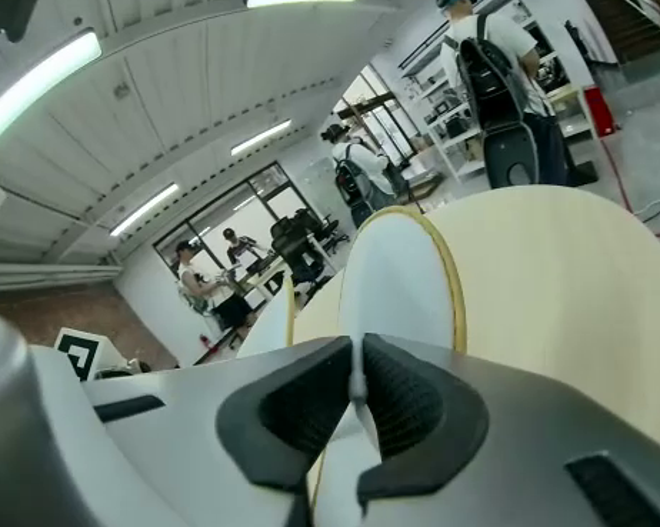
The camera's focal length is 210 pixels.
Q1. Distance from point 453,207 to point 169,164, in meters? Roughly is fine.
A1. 3.6

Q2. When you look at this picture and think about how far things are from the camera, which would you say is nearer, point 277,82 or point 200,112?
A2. point 200,112

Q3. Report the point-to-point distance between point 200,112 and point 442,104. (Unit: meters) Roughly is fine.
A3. 3.4

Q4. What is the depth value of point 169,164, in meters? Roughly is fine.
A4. 2.6

